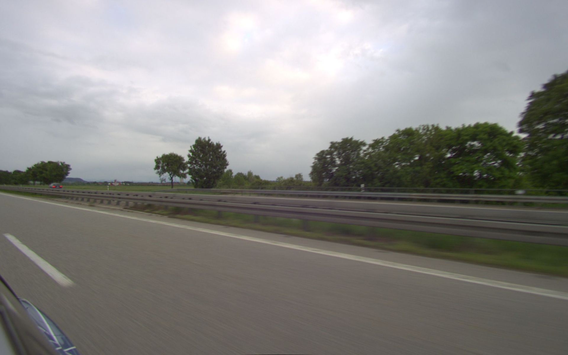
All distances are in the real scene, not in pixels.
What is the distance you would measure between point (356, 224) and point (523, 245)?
314cm

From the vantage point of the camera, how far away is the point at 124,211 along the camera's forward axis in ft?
47.6

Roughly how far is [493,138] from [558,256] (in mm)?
35729

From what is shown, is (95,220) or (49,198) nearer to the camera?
(95,220)

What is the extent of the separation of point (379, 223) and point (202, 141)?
47.4m

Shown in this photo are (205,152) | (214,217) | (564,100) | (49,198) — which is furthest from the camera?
(205,152)

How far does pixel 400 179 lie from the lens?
1299 inches

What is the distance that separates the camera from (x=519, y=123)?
863 inches

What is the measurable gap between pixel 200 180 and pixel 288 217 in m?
42.4

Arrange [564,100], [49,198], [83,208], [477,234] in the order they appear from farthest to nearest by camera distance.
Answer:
[49,198] → [564,100] → [83,208] → [477,234]

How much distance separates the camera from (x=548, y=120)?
1959cm

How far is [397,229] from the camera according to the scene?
20.8 ft

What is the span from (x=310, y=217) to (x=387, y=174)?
27.4 m

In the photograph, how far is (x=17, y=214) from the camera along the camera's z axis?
1409cm

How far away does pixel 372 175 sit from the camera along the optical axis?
3273 centimetres

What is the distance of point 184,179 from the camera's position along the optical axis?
58610mm

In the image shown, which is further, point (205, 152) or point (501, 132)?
point (205, 152)

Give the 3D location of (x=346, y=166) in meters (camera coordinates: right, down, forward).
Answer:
(7.63, -1.08, 33.68)

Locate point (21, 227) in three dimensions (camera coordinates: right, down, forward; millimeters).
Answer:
(-8572, 1658, 9808)

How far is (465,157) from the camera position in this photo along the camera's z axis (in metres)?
34.4

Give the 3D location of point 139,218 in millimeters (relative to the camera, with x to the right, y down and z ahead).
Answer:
(-5733, 1669, 12088)

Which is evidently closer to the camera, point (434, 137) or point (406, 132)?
point (434, 137)

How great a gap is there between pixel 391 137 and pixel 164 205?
32077 mm
